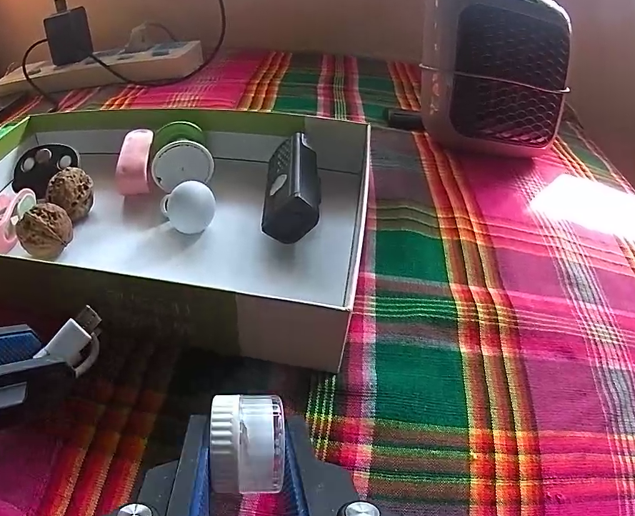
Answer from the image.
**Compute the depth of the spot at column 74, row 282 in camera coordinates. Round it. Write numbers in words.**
fifteen centimetres

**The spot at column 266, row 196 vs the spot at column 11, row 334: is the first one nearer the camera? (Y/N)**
N

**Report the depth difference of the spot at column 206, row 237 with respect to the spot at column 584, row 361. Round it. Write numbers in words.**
four centimetres

